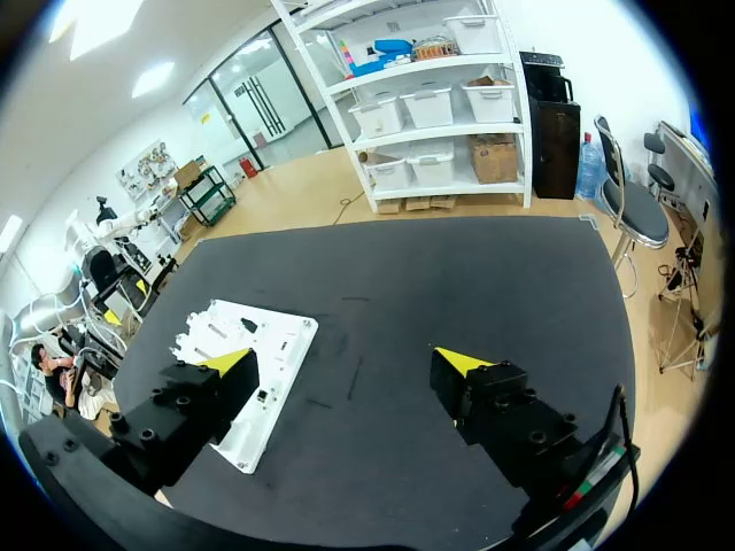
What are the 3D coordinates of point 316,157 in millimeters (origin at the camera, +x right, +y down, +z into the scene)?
(-501, -1472, 2973)

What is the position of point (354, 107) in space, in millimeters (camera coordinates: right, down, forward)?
(1, -941, 1194)

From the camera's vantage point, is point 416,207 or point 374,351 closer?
point 374,351

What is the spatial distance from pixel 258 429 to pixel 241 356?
242 mm

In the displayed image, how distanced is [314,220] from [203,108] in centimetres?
319.5

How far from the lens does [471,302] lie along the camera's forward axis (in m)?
0.287

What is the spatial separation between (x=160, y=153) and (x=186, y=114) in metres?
0.844

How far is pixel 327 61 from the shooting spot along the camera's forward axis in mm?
2078

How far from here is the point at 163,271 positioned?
2.246 metres

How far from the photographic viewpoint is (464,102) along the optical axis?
111.9 centimetres

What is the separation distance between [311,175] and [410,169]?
57.93 inches

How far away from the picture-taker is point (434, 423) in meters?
0.208

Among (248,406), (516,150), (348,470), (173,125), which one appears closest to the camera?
(348,470)

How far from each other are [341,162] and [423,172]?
4.601ft

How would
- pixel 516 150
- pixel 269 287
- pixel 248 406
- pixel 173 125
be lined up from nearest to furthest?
pixel 248 406 < pixel 269 287 < pixel 516 150 < pixel 173 125

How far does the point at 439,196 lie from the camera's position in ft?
4.813

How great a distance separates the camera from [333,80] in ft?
7.354

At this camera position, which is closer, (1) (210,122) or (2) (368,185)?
(2) (368,185)

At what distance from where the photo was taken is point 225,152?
3.340 m

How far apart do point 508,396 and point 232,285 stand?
0.571 m

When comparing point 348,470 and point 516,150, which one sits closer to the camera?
point 348,470

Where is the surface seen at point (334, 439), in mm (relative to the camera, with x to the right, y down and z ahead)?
(-22, 198, 231)

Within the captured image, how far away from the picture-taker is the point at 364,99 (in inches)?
56.69
